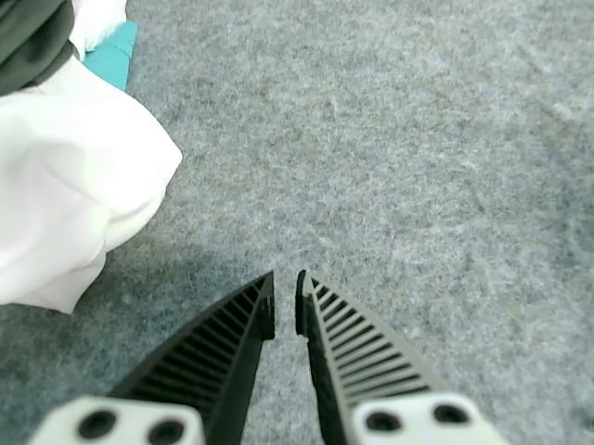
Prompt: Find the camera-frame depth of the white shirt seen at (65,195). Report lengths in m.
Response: 0.123 m

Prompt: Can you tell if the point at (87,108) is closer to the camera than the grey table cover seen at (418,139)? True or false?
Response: true

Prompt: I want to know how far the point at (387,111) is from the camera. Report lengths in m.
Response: 0.177 m

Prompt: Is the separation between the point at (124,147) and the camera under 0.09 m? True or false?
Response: false

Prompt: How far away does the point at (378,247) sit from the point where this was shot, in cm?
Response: 16.1 cm

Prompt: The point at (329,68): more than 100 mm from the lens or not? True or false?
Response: true

